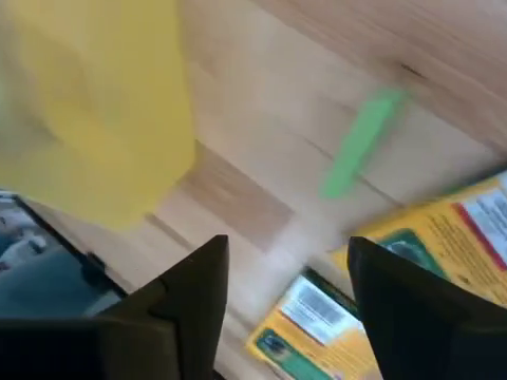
Prompt: Please compute the straight-line distance between the short green stick at (362,143) and the yellow-and-green crayon box at (489,243).
Response: Roughly 3 inches.

Prompt: Let me know whether the short green stick at (362,143) exceeds 1 inch in width. (yes/no)
Response: no

